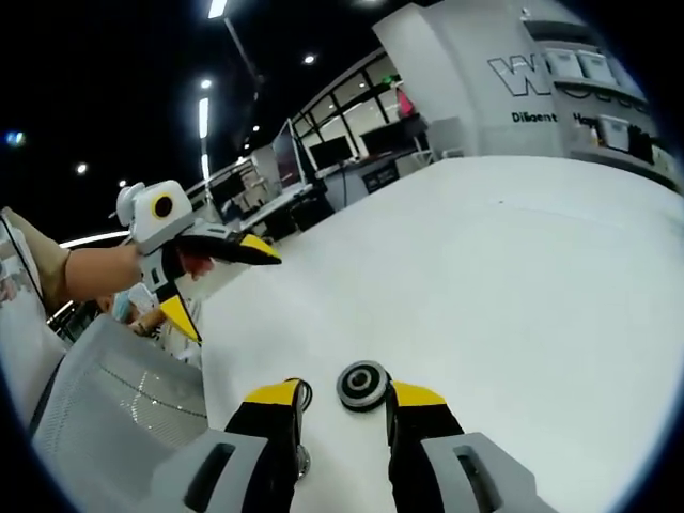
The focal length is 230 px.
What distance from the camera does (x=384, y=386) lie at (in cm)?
15.2

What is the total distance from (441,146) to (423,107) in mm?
466

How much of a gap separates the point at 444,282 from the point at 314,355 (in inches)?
6.67

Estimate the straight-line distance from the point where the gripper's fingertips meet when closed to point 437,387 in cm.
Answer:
7.8

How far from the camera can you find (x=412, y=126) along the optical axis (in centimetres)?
180.3

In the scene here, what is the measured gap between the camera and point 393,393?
0.299 ft

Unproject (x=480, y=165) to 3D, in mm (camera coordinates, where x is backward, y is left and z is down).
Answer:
(-650, -496, -389)

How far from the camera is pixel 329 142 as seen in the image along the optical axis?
2216 mm

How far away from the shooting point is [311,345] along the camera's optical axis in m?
0.24

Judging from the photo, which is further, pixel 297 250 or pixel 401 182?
pixel 401 182

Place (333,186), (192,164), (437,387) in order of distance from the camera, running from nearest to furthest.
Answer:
(437,387) < (333,186) < (192,164)

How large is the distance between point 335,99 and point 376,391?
4154 millimetres

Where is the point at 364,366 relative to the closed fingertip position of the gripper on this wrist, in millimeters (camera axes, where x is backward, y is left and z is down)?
(-48, -13, 15)

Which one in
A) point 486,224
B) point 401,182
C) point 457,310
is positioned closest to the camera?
point 457,310

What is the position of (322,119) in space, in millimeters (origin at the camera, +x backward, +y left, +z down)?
(-3444, 406, -2790)

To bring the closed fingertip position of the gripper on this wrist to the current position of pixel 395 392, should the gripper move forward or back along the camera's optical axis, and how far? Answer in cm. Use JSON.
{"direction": "back", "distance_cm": 3.3}

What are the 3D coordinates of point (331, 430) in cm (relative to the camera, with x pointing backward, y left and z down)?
(-14.9, 1.0, 12.7)

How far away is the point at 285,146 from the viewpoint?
657 millimetres

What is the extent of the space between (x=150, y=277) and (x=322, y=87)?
3.97 m

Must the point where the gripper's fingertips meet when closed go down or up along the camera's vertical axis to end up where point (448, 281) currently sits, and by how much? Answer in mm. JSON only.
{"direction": "up", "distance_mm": 50}

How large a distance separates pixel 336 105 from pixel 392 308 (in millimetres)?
4025

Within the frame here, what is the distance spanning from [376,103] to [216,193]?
2695 millimetres

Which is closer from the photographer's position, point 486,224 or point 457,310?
point 457,310

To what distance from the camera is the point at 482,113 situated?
4.489 feet

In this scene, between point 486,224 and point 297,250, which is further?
point 297,250

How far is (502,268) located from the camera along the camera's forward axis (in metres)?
0.22

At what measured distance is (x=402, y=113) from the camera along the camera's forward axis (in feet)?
5.91
